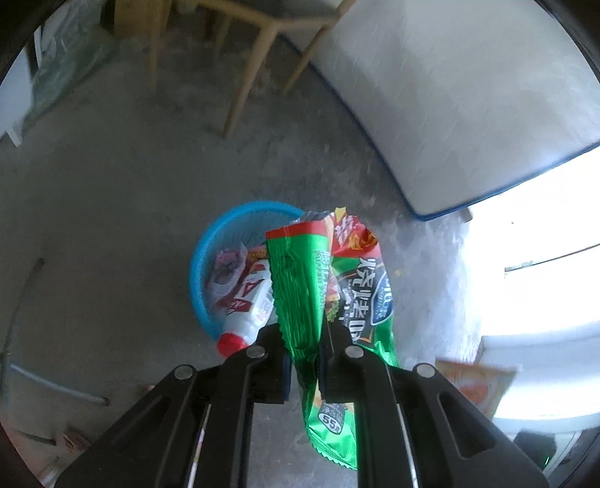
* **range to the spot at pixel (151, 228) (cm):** 44.9
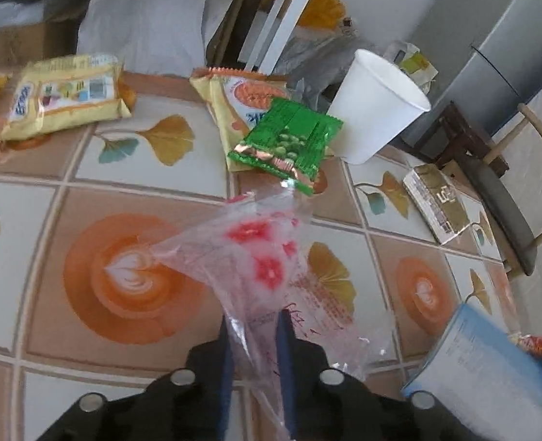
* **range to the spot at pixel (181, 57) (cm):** 98.3
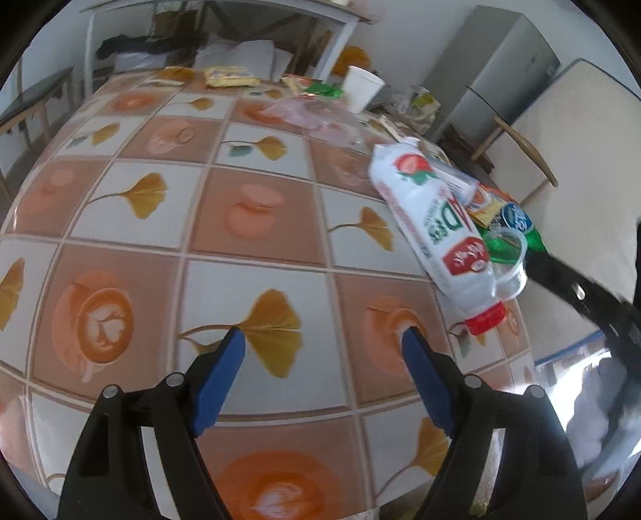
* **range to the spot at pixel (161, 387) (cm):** 6.3
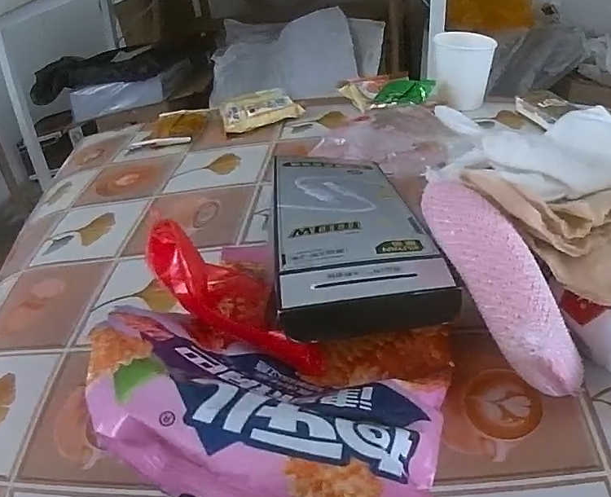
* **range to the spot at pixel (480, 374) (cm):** 23.4
